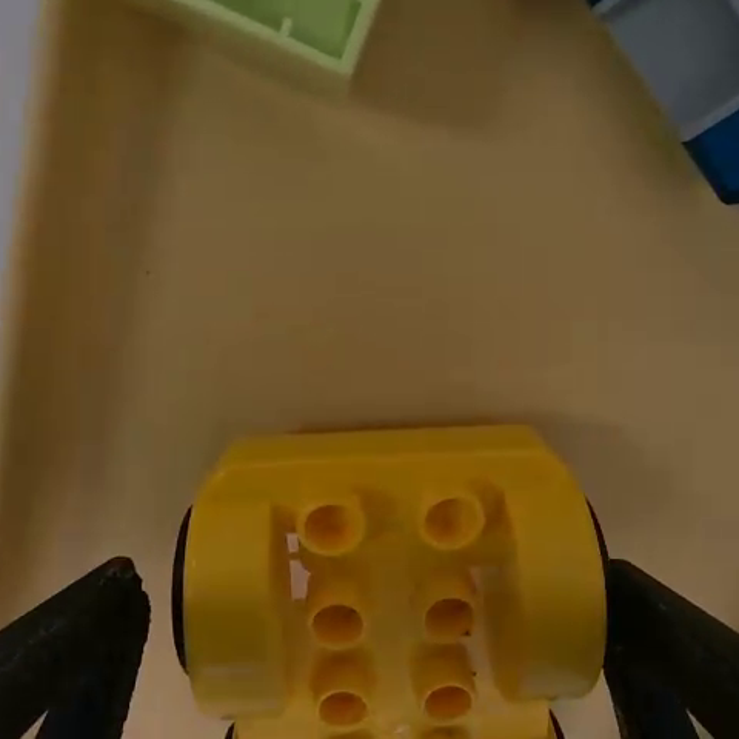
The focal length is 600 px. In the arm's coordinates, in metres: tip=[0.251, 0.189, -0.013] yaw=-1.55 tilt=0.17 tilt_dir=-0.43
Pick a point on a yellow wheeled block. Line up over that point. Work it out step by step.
Yellow wheeled block: at (390, 576)
Going straight down, the gripper lands at: (367, 593)
Error right in the image: about 0.003 m
Error up in the image: about 0.007 m
Image right, in the arm's axes = (cos(yaw), sin(yaw)) = (cos(-1.55), sin(-1.55)) = (0.021, -1.000)
Image up, in the arm's axes = (-sin(yaw), cos(yaw)) = (1.000, 0.021)
Move = error right * image right + error up * image up = 0.003 * (0.021, -1.000) + 0.007 * (1.000, 0.021) = (0.007, -0.003) m
Goal = tip + move = (0.251, 0.189) + (0.007, -0.003) = (0.258, 0.186) m
Length of the move = sqrt(0.007^2 + (-0.003)^2) = 0.008 m
Lined up to begin with (within 0.02 m)? 0.008 < 0.02, so yes
